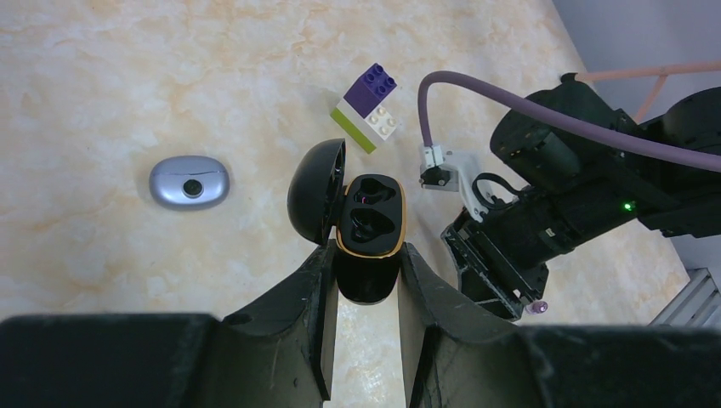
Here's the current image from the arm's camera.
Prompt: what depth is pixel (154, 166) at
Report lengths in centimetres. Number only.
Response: 30.4

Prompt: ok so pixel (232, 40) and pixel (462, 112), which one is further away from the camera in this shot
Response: pixel (462, 112)

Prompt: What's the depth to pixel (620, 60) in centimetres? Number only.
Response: 71.0

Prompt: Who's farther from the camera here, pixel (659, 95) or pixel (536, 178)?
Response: pixel (659, 95)

